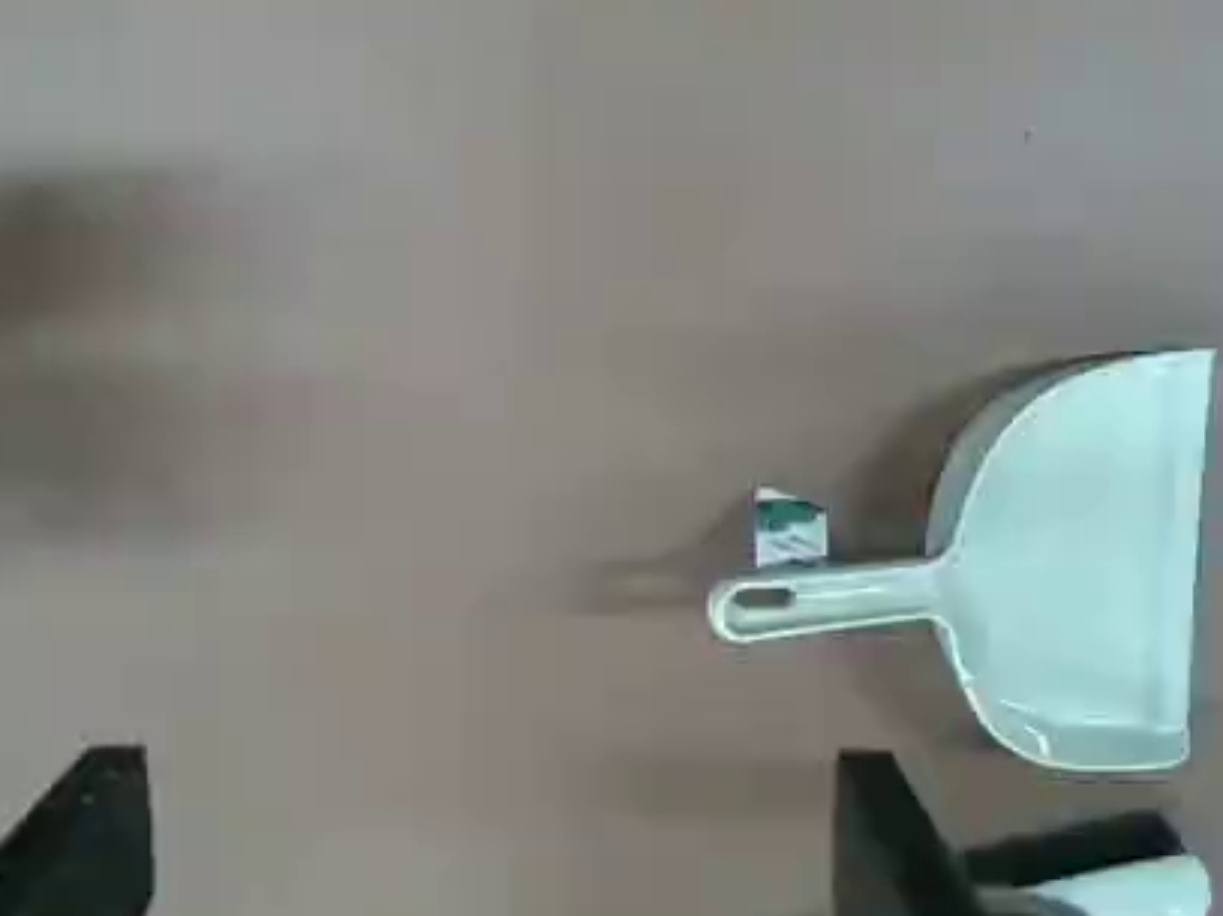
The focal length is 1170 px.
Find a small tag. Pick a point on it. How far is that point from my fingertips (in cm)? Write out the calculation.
Where the fingertips would meet: at (499, 770), depth ~ 15.6 cm
Small tag: at (788, 533), depth ~ 63.5 cm
Forward = object depth - fingertip depth = 63.5 - 15.6 = 47.9 cm
Right of the fingertips ~ 13.2 cm
Down from the fingertips ~ 2.6 cm
Straight-line distance = sqrt(forward**2 + right**2 + down**2) = sqrt(47.9**2 + 13.2**2 + 2.6**2) = 49.8 cm
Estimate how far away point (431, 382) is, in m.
0.624
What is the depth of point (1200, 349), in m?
0.633
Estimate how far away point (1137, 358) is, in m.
0.621
